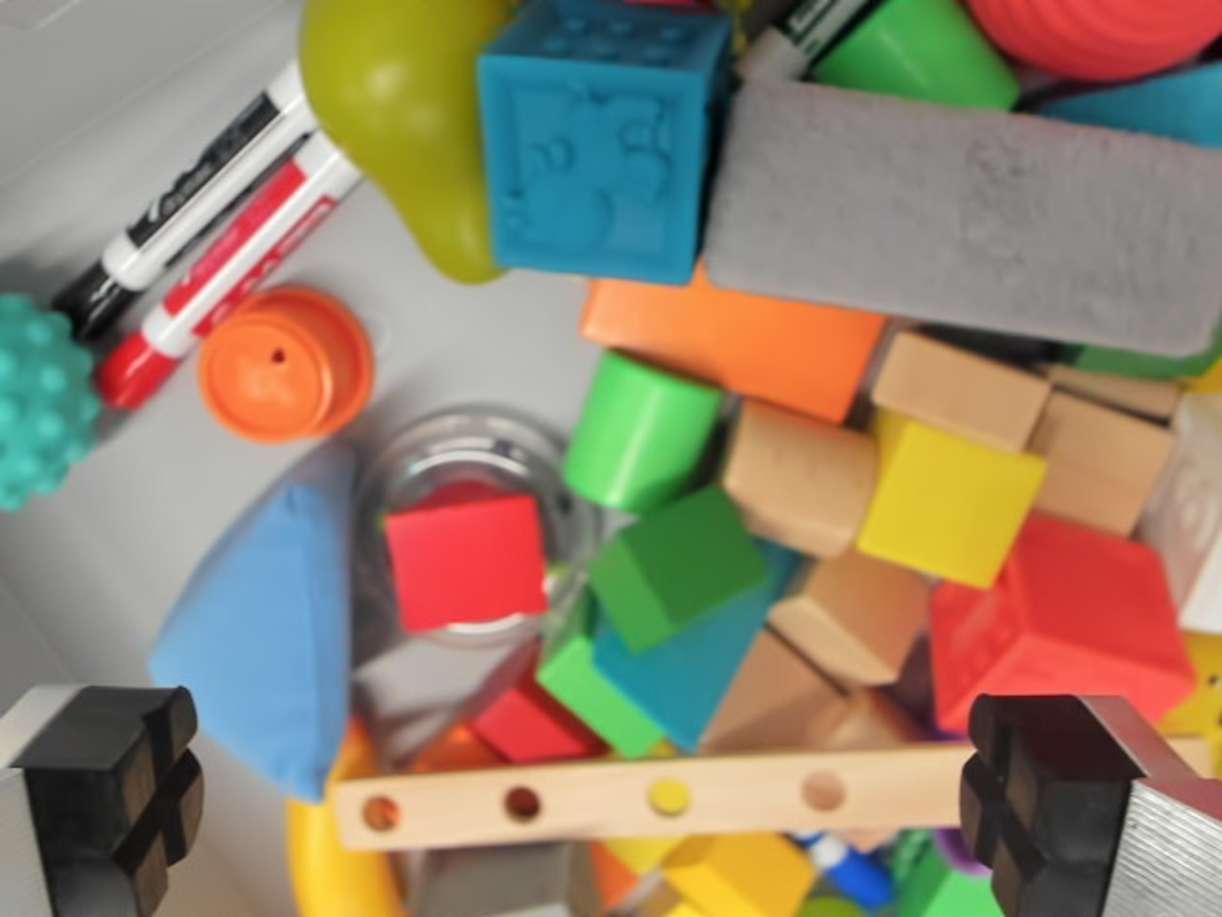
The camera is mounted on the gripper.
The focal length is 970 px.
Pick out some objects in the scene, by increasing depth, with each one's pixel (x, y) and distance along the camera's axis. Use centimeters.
- blue textured cube: [598, 119]; 23.1 cm
- gray felt eraser: [991, 220]; 23.7 cm
- green cylinder block: [925, 50]; 25.9 cm
- red block: [1075, 610]; 28.7 cm
- teal spiky ball: [48, 400]; 29.0 cm
- yellow block: [949, 507]; 29.2 cm
- green cylinder block: [642, 436]; 29.7 cm
- orange plastic cap: [289, 363]; 30.0 cm
- red marker: [308, 188]; 30.1 cm
- wooden strip with holes: [915, 784]; 30.7 cm
- blue textured cube: [682, 681]; 30.8 cm
- red block: [466, 553]; 31.6 cm
- red block: [522, 723]; 33.0 cm
- yellow block: [329, 879]; 34.2 cm
- yellow block: [755, 874]; 34.7 cm
- yellow block: [644, 854]; 35.6 cm

